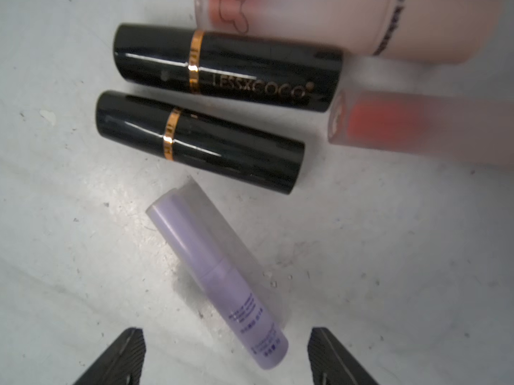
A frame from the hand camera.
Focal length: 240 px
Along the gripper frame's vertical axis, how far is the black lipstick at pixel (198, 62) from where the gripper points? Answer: Up by 9.2 cm.
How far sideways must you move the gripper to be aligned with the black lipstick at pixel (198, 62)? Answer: Left by 1.0 cm.
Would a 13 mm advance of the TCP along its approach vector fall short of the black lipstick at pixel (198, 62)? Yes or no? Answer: Yes.
